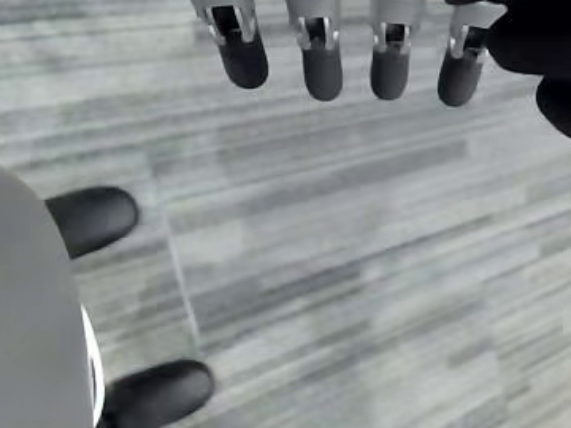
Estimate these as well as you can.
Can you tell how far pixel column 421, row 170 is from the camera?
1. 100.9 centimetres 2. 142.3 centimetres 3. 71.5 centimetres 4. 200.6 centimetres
3.
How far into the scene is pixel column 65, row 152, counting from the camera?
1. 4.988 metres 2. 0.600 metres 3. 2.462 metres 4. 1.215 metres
2.
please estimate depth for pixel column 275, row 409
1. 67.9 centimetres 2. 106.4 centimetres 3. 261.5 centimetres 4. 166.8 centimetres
1.
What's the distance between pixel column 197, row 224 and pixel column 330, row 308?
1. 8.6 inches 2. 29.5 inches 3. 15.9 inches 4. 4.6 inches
1.
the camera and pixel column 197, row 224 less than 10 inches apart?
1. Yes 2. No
2.
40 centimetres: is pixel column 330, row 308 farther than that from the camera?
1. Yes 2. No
1.
